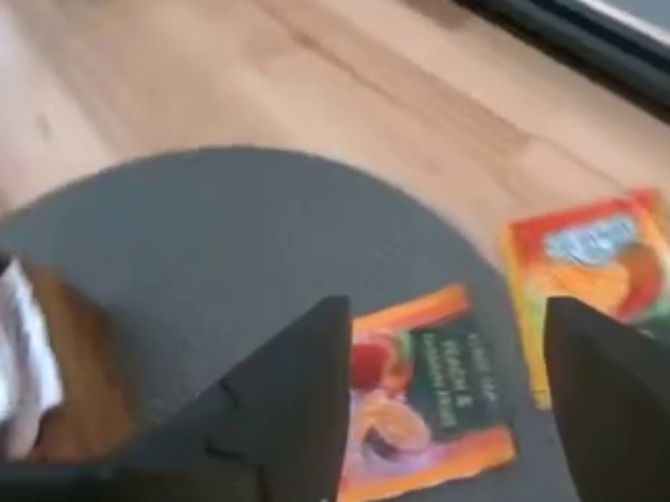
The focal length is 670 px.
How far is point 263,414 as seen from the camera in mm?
68

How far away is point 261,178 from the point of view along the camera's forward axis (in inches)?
12.34

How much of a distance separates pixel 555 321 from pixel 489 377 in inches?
5.32

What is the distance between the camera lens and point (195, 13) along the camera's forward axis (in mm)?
397

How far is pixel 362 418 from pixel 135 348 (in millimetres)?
108

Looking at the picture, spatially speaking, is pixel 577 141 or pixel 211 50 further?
pixel 211 50

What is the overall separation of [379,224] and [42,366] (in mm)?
134

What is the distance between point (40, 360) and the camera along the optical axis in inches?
8.92

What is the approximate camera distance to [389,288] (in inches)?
10.34

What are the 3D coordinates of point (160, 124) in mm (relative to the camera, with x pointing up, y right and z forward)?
(67, -91, 357)

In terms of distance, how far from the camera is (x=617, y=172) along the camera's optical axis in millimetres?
256

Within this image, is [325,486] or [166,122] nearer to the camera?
[325,486]

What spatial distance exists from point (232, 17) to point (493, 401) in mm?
269

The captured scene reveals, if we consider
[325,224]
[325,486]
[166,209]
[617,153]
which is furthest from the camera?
[166,209]

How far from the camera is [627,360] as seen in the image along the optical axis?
7.9 cm

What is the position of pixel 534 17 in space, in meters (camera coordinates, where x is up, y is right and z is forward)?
(0.105, 0.089, 0.288)

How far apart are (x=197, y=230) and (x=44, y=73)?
18.4 centimetres

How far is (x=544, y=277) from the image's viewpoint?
24.1 cm

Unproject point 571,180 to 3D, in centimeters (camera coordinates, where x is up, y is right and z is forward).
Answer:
(2.8, 9.5, 26.1)

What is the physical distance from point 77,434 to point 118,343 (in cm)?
6.9

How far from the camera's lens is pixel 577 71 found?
28.5cm

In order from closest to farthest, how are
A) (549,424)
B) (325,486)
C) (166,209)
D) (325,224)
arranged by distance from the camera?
(325,486), (549,424), (325,224), (166,209)

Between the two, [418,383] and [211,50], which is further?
[211,50]
